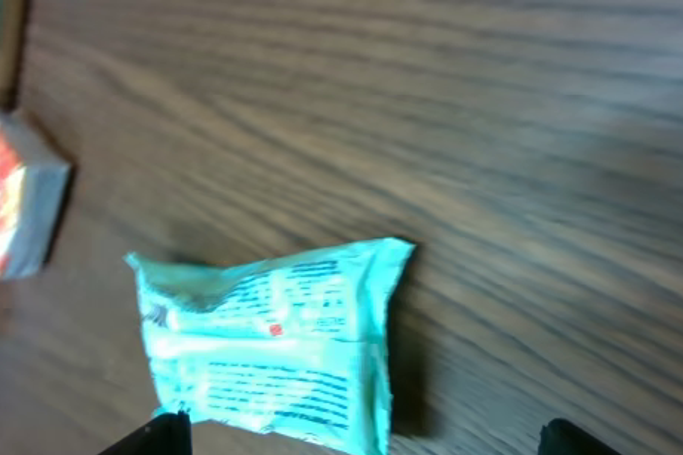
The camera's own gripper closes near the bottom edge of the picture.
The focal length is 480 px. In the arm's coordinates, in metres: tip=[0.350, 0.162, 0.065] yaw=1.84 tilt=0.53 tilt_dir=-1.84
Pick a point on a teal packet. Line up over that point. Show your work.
Teal packet: pixel (267, 328)
Going straight down, the gripper lands at: (468, 336)
Error right in the picture ~ -0.065 m
Error up in the picture ~ 0.000 m
Picture right, in the arm's axes = (cos(yaw), sin(yaw)) = (cos(1.84), sin(1.84)) = (-0.266, 0.964)
Picture up, in the arm's axes = (-sin(yaw), cos(yaw)) = (-0.964, -0.266)
Move = error right * picture right + error up * picture up = -0.065 * (-0.266, 0.964) + 0.000 * (-0.964, -0.266) = (0.017, -0.063) m
Target = tip + move = (0.350, 0.162) + (0.017, -0.063) = (0.367, 0.099) m
Distance to move = sqrt(0.017**2 + (-0.063)**2) = 0.065 m
Lined up before moving (within 0.02 m)? 0.065 >= 0.02, so no
